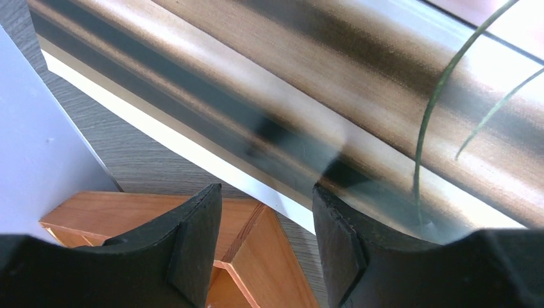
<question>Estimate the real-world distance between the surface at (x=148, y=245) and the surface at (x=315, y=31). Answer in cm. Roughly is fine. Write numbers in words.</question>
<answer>nine centimetres</answer>
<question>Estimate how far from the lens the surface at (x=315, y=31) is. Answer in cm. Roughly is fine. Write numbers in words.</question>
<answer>eleven centimetres</answer>
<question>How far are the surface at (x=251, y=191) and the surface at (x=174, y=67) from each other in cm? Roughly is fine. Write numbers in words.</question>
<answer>nine centimetres</answer>
